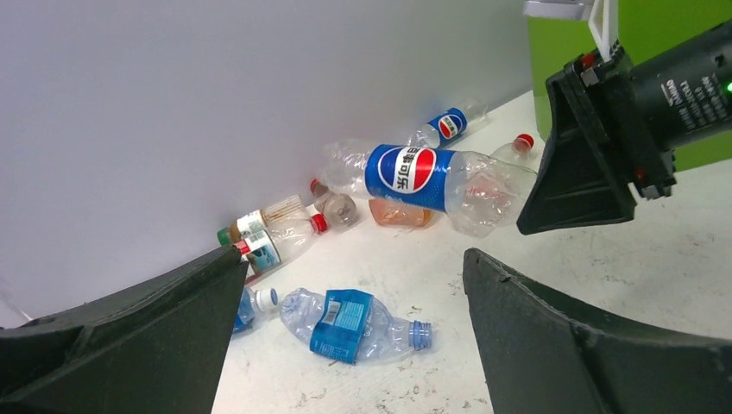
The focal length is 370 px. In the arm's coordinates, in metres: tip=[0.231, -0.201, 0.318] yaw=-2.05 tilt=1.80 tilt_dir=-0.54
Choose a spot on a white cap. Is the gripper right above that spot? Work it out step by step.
White cap: pixel (265, 297)
Where the gripper would land: below the image
Gap right in the image ≈ -0.218 m
Gap up in the image ≈ 0.243 m
Image right, in the arm's axes = (cos(yaw), sin(yaw)) = (cos(-2.05), sin(-2.05)) = (-0.461, -0.887)
Image up, in the arm's axes = (-sin(yaw), cos(yaw)) = (0.887, -0.461)
Move = gap right * image right + gap up * image up = -0.218 * (-0.461, -0.887) + 0.243 * (0.887, -0.461) = (0.316, 0.081) m
Goal = tip + move = (0.231, -0.201) + (0.316, 0.081) = (0.547, -0.120) m
Distance to move = sqrt(0.316^2 + 0.081^2) = 0.326 m
Lined up (within 0.02 m)? 0.326 >= 0.02, so no
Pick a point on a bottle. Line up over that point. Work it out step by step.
Bottle: pixel (392, 335)
Where the gripper would land: below the image
Gap right in the image ≈ -0.043 m
Gap up in the image ≈ 0.172 m
Image right, in the arm's axes = (cos(yaw), sin(yaw)) = (cos(-2.05), sin(-2.05)) = (-0.461, -0.887)
Image up, in the arm's axes = (-sin(yaw), cos(yaw)) = (0.887, -0.461)
Move = gap right * image right + gap up * image up = -0.043 * (-0.461, -0.887) + 0.172 * (0.887, -0.461) = (0.172, -0.041) m
Goal = tip + move = (0.231, -0.201) + (0.172, -0.041) = (0.403, -0.242) m
Distance to move = sqrt(0.172^2 + (-0.041)^2) = 0.177 m
Already lined up (within 0.02 m)? 0.177 >= 0.02, so no
